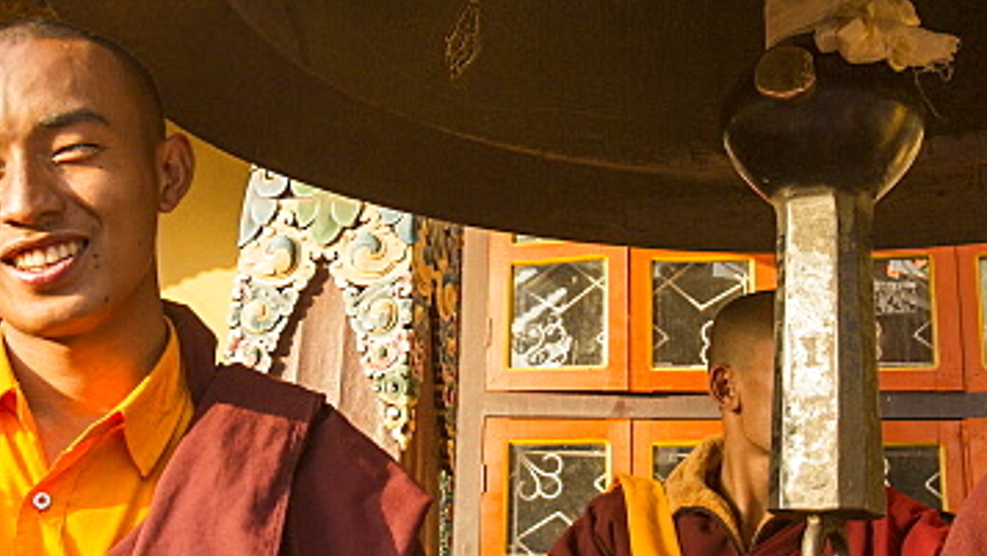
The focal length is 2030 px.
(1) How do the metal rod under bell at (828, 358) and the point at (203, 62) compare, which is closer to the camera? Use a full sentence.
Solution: Between the metal rod under bell at (828, 358) and the point at (203, 62), the lens is nearest to the metal rod under bell at (828, 358).
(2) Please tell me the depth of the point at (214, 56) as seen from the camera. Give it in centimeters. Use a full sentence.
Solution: The depth of the point at (214, 56) is 217.5 centimeters.
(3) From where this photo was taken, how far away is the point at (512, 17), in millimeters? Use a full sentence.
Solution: From the lens, the point at (512, 17) is about 2454 millimeters away.
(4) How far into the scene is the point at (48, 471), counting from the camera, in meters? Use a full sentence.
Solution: The distance between the lens and the point at (48, 471) is 1.984 meters.
